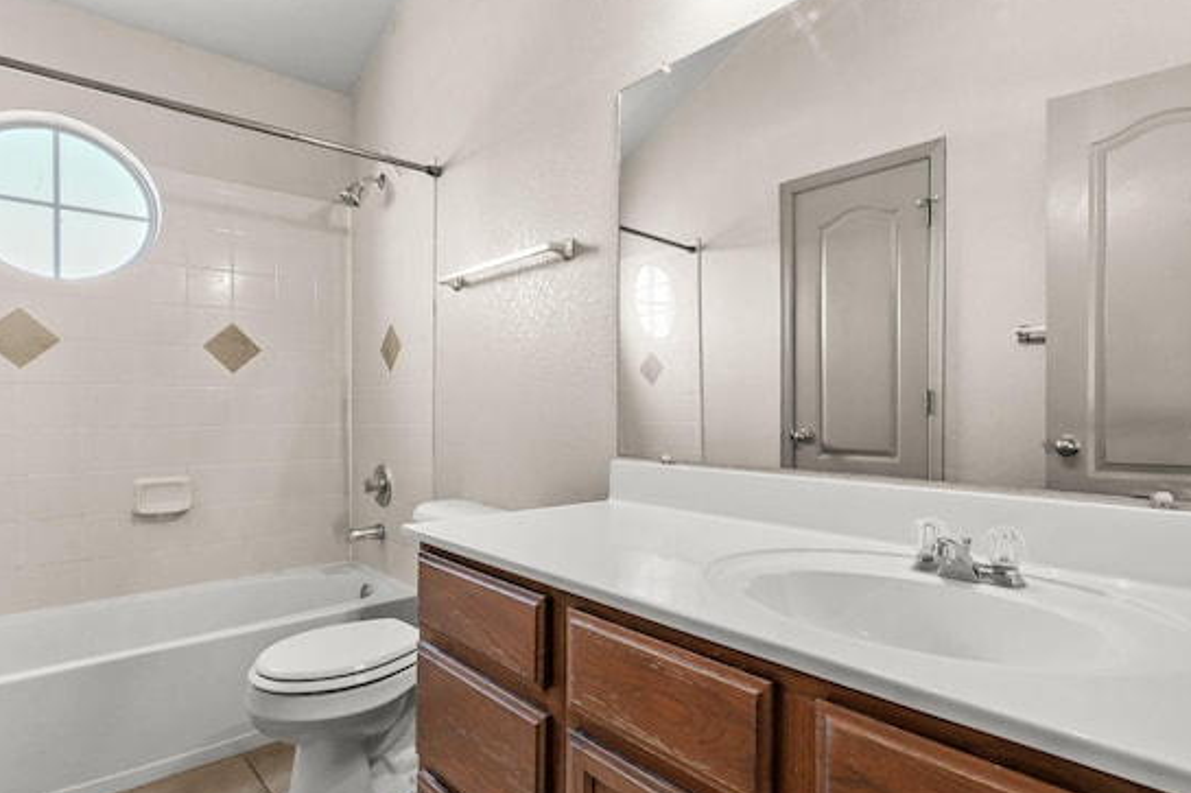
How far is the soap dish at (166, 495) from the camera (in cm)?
240.2
